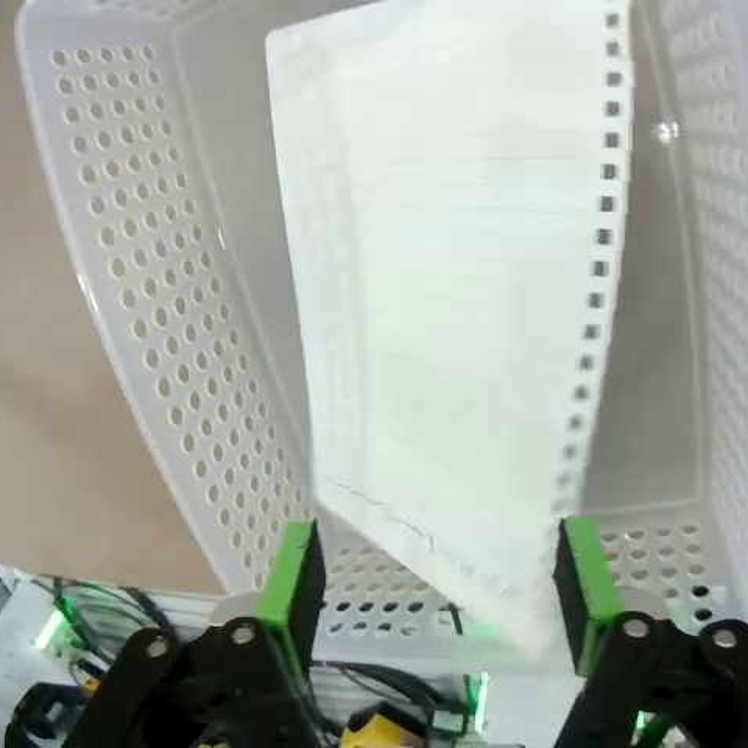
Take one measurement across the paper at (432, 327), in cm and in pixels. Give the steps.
Actual size: about 12.7 cm
Edges: (301, 327), (608, 327)
Apparent size = 608 - 301 = 307 px
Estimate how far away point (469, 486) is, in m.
0.250
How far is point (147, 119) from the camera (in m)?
0.182
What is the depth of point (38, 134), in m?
0.138
